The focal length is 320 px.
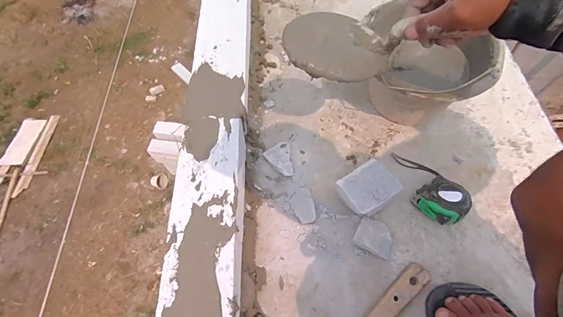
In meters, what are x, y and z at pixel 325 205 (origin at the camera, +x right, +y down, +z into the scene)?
(0.081, 0.087, 0.594)

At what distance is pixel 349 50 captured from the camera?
0.42m

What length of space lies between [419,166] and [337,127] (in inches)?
7.13

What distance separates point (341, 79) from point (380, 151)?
0.28m

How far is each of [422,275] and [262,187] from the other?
1.010 feet

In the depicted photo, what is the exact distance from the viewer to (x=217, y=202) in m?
0.46

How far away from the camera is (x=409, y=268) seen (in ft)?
1.71

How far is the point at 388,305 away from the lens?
50.2 cm

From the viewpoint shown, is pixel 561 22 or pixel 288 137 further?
pixel 288 137

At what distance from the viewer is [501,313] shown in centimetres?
48.1

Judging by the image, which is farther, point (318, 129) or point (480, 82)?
point (318, 129)

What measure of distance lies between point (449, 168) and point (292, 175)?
0.31 meters

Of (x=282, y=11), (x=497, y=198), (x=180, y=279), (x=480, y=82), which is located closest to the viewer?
(x=180, y=279)

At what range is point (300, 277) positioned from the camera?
21.17 inches

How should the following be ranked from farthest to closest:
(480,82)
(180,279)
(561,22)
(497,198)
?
(497,198)
(480,82)
(180,279)
(561,22)

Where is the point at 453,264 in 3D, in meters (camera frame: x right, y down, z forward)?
(0.290, 0.179, 0.544)

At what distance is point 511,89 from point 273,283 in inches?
26.13

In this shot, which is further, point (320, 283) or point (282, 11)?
point (282, 11)

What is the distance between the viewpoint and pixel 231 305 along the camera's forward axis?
1.300ft

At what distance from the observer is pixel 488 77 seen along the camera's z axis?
0.53m

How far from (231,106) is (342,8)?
55.7 centimetres

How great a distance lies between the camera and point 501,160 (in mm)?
635

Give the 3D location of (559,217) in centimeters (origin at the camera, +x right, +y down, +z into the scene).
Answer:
(18.9, 4.0, 21.9)
